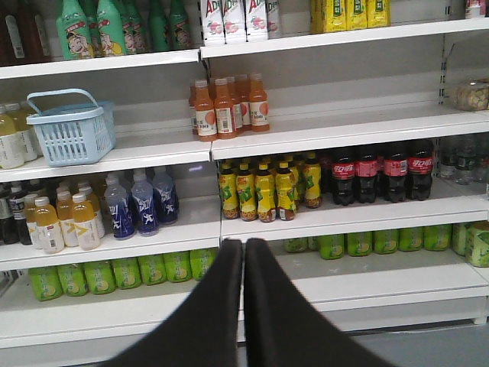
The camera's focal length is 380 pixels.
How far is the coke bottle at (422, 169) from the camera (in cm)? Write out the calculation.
Physical size ≈ 7.6 cm
Endpoints: (408, 169), (431, 170)
Size in the image = sqrt((431 - 408)^2 + (170 - 169)^2) = 23 px
Distance from the camera = focal length * physical size / size in the image = 380 * 7.6 / 23 = 125.6 cm
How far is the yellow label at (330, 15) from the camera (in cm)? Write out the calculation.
Physical size ≈ 6.3 cm
Endpoints: (323, 16), (345, 15)
Size in the image = sqrt((345 - 323)^2 + (16 - 15)^2) = 22 px
Distance from the camera = focal length * physical size / size in the image = 380 * 6.3 / 22 = 108.8 cm
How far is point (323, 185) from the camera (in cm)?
143.2
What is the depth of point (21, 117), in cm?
119.8
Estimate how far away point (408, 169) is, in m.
1.334
